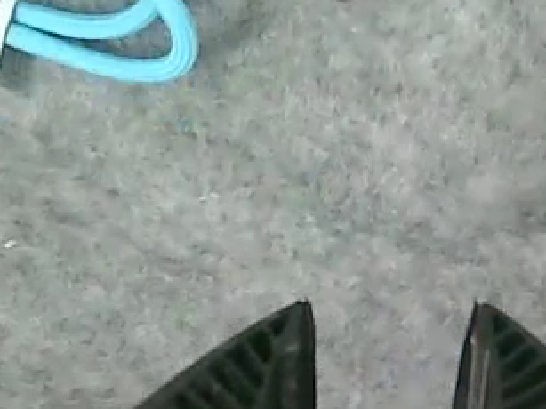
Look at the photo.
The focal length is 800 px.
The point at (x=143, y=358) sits 22.9 cm from the camera.
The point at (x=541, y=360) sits 11.3 cm from the camera.
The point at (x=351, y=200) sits 21.2 cm from the camera.
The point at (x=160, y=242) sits 22.0 cm from the camera.
